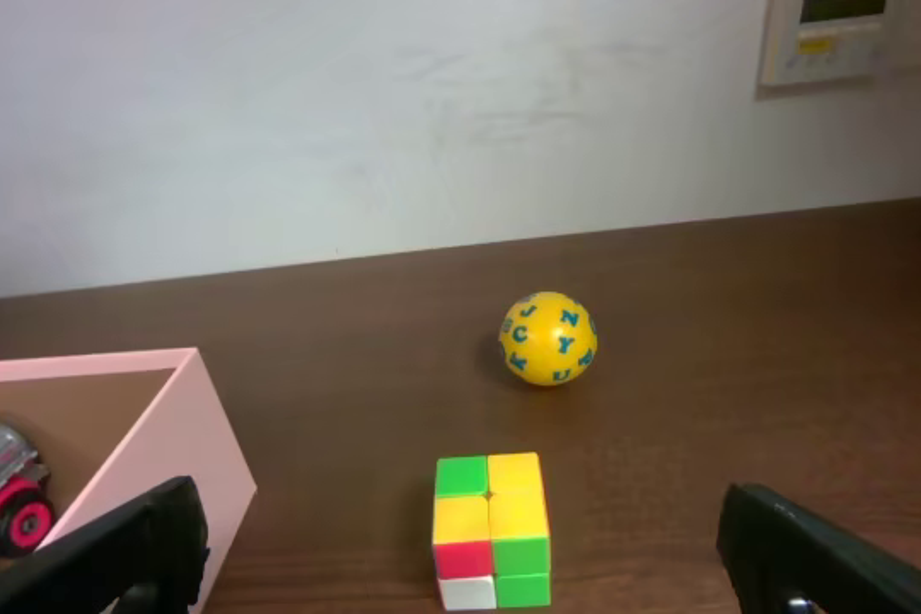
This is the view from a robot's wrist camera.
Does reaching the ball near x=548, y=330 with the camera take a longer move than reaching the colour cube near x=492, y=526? yes
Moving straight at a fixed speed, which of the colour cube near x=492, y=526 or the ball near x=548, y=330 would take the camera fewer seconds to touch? the colour cube
